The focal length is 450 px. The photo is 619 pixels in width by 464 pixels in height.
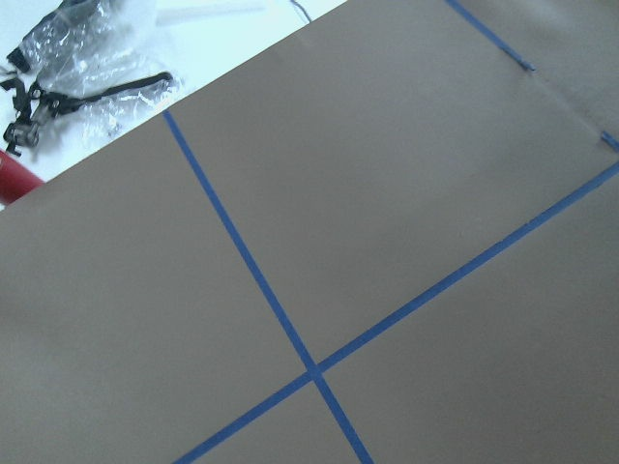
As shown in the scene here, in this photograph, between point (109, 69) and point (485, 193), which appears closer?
point (485, 193)

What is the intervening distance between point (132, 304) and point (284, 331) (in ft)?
0.593

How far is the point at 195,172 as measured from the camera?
56.4 cm

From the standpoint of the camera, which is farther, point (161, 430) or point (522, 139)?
point (522, 139)

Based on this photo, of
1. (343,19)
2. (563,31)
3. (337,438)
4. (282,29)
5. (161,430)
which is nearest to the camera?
(337,438)

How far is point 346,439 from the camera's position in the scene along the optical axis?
1.384ft

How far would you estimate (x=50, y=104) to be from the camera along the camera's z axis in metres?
0.758

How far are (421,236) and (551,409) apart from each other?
20.1 centimetres

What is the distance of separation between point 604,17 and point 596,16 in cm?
1.0

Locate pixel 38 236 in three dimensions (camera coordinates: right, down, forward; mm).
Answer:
(-343, 2, 567)

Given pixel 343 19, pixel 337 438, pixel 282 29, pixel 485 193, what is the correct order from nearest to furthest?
pixel 337 438, pixel 485 193, pixel 343 19, pixel 282 29

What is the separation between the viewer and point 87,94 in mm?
765

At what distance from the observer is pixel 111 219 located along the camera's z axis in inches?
21.99

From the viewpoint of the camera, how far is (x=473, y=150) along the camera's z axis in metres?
0.514

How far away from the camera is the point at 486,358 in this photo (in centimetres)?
42.9

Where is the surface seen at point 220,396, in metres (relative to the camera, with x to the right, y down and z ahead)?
(-0.091, 0.165, 0.456)

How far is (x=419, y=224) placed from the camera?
491 mm

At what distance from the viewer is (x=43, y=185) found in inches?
23.49

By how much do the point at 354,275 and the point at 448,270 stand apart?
0.097 metres

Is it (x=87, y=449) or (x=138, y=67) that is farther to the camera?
(x=138, y=67)

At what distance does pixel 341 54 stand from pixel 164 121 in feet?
0.828

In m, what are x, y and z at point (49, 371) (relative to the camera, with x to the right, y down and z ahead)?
(-0.288, 0.152, 0.496)

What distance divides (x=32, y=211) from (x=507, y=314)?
583 mm
